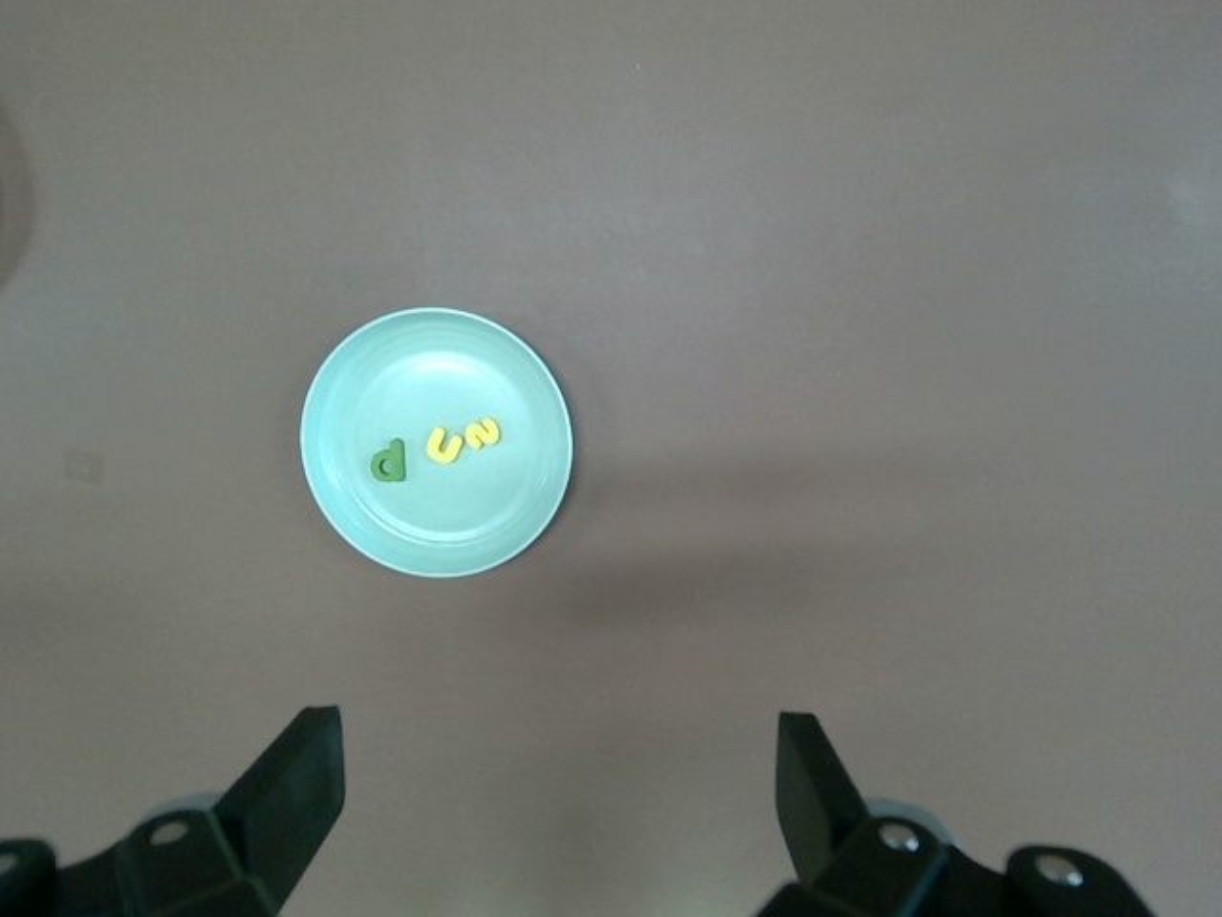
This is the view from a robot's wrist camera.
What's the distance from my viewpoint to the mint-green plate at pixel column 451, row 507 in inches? 22.3
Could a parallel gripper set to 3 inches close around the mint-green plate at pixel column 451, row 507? No.
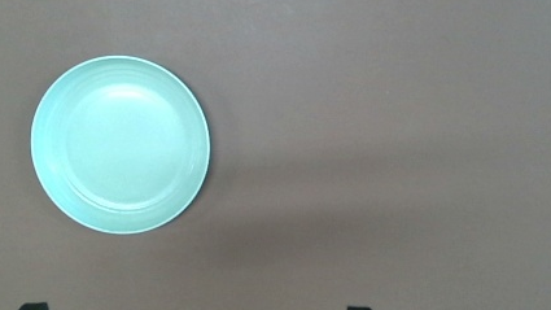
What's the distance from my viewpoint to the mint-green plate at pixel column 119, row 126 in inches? 22.4
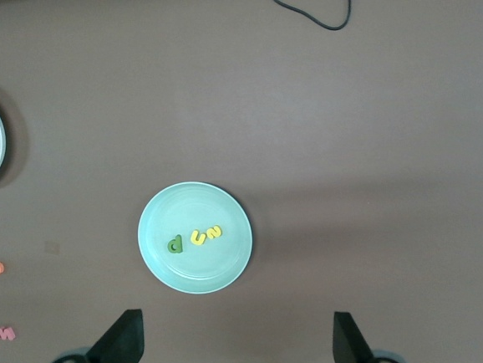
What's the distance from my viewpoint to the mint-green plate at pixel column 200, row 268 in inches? 22.9
